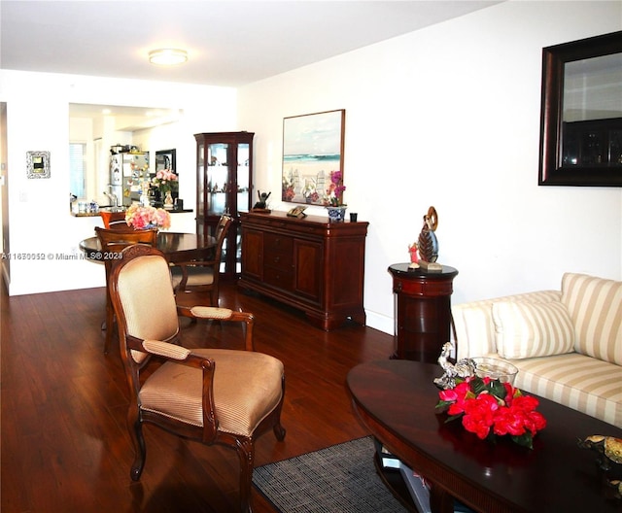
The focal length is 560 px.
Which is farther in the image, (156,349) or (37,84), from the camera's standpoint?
(37,84)

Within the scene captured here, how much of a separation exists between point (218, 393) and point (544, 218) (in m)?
2.36

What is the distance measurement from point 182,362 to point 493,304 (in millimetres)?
1664

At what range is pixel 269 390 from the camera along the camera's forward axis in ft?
8.02

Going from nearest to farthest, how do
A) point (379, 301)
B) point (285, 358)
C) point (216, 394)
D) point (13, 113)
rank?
point (216, 394), point (285, 358), point (379, 301), point (13, 113)

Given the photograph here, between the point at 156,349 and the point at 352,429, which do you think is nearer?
the point at 156,349

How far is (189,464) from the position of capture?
8.68 ft

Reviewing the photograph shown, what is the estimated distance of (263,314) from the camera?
5.52m

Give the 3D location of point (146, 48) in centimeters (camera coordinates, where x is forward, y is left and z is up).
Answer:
(506, 150, 190)

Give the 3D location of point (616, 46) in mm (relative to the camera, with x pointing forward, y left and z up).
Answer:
(3037, -1671, 1150)

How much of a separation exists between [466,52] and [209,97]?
415cm

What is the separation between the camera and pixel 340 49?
5078 mm

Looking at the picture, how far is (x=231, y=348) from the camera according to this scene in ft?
14.5

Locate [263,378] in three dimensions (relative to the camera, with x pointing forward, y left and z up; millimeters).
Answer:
(2473, 210, -543)

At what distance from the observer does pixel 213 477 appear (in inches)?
100

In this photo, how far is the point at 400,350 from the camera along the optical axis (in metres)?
3.96

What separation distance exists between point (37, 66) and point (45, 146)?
0.87m

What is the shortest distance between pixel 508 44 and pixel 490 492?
3.07 m

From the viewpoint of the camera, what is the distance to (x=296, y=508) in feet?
7.59

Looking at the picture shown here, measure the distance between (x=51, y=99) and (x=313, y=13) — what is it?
379cm

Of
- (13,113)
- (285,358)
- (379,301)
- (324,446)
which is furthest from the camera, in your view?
(13,113)

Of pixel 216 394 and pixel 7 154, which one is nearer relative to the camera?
pixel 216 394

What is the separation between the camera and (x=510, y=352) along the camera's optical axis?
285cm
